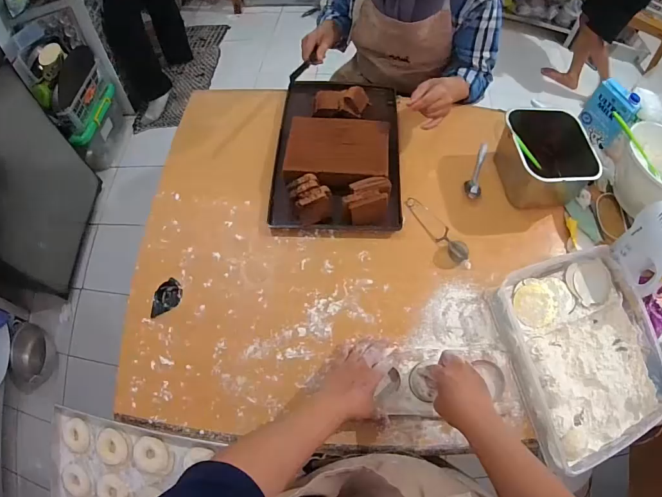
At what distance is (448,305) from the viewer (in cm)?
65.0

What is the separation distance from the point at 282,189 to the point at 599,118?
687mm

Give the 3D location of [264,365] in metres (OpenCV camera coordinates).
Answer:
(-0.111, 0.187, 0.616)

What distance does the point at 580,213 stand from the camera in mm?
701

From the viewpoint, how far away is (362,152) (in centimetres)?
70.6

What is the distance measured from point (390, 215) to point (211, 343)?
0.378 meters

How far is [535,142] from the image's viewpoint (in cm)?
72.5

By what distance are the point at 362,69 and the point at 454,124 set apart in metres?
0.321

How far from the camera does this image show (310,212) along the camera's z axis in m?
0.692

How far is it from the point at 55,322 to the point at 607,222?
1.888 meters

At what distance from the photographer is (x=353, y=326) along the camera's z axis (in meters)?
0.640

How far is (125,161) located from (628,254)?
6.171 feet

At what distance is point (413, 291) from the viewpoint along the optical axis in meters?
0.661

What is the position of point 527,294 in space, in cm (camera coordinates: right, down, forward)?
(33.7, 7.9, 62.0)

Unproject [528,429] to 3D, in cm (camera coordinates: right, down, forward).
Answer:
(32.3, 30.5, 55.2)

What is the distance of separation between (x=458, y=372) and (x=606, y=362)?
338mm

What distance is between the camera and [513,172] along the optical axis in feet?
2.445

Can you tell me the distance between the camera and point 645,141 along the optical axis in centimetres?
68.0
